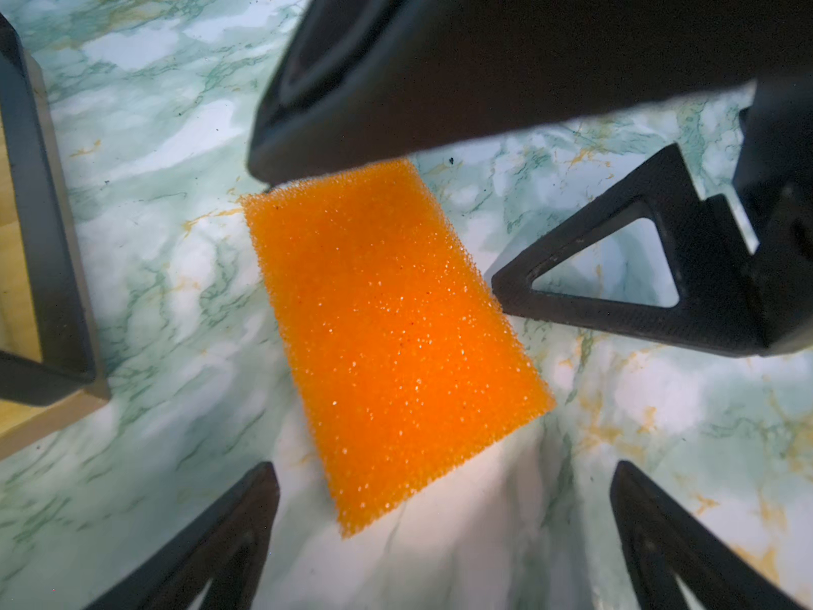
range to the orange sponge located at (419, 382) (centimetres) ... 10.1
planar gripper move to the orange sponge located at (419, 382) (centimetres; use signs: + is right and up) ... (-0.6, 1.8)
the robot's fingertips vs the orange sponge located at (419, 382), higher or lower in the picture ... lower
